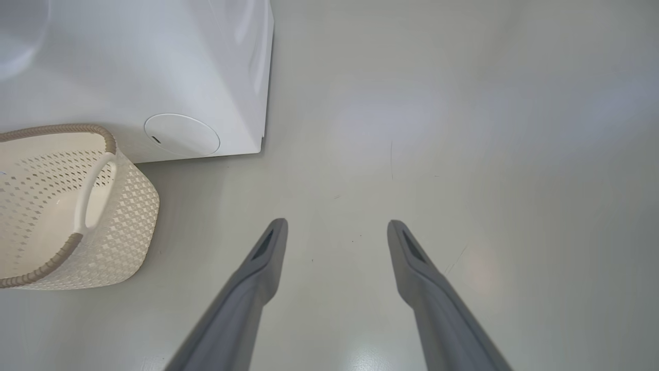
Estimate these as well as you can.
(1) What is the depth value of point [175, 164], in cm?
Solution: 45.6 centimetres.
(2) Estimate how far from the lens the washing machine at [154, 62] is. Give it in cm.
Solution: 27.1 centimetres.
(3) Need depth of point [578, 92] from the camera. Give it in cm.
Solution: 45.8 centimetres.
